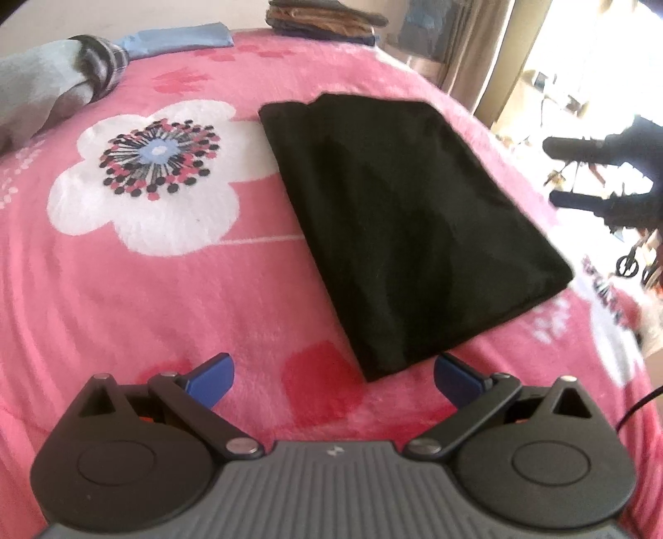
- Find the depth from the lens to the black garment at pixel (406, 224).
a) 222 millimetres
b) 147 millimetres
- a
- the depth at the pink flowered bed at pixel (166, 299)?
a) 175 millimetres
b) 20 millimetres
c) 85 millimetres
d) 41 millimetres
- a
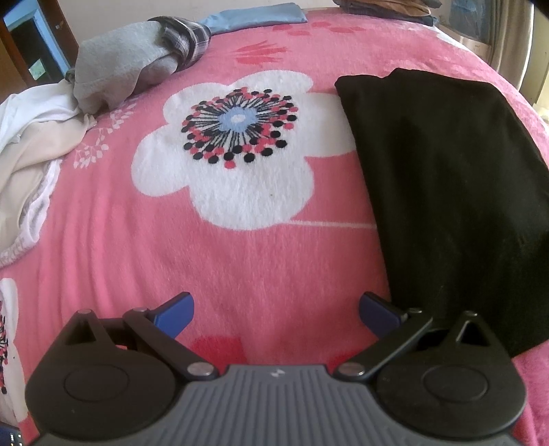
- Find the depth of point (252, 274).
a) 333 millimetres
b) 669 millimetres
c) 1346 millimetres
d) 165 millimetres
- d
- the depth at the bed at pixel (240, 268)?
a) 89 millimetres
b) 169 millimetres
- b
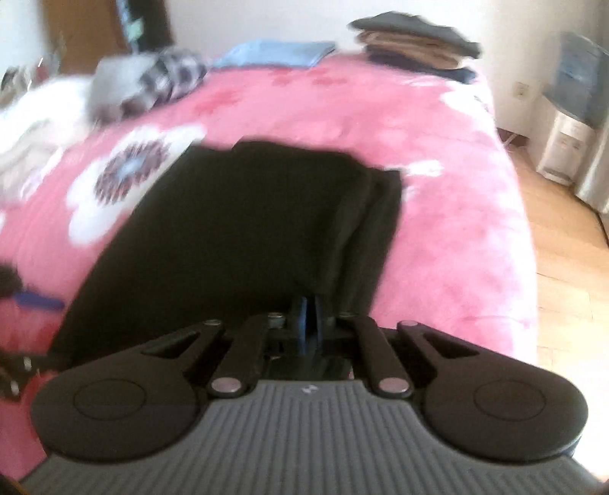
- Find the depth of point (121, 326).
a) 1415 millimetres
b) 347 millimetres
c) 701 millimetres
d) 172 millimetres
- d
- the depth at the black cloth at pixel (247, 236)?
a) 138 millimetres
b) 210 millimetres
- b
